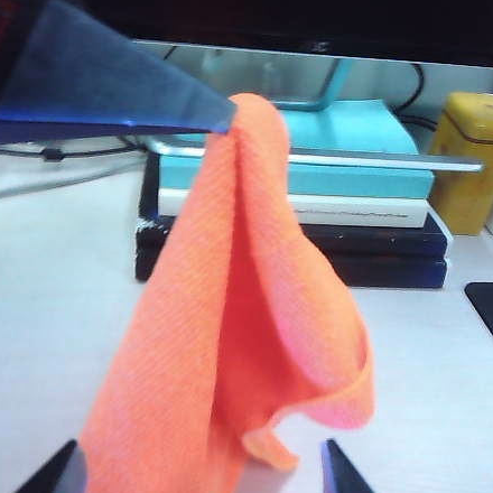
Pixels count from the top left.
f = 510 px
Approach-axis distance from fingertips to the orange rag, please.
4.3 centimetres
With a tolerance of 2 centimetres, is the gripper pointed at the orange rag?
nope
